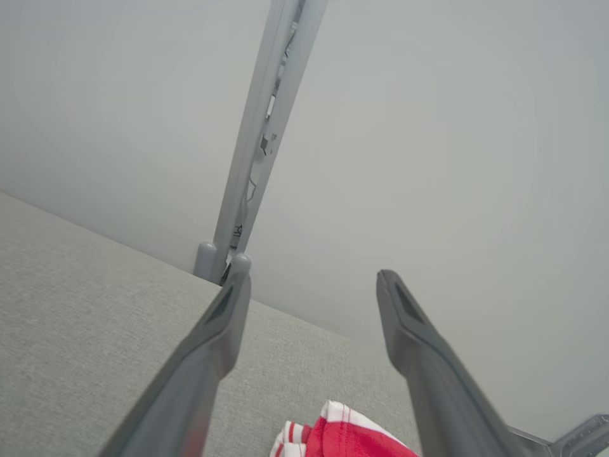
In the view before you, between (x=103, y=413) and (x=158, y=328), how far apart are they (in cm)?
9.6

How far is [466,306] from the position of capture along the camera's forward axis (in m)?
0.561

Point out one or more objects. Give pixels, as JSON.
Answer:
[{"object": "post", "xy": [259, 145]}, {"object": "garment", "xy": [341, 434]}]

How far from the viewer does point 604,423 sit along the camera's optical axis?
1.962 ft

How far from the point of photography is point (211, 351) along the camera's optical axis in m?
0.077

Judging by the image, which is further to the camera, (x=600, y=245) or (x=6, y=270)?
(x=600, y=245)

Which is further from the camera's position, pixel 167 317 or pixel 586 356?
pixel 586 356

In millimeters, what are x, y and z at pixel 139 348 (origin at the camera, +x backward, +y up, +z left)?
(-289, -114, 157)

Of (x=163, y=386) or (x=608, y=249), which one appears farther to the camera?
(x=608, y=249)

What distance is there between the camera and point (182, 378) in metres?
0.067

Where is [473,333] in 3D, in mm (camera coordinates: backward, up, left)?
(-576, -201, -325)

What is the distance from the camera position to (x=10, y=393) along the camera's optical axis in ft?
0.717

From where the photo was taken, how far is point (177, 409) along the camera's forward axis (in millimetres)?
61

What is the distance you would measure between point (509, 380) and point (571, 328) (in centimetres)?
15.7

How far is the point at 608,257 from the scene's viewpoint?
49.3cm

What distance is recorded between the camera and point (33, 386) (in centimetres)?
22.9

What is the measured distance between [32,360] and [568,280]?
73.1cm

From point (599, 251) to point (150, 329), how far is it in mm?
674
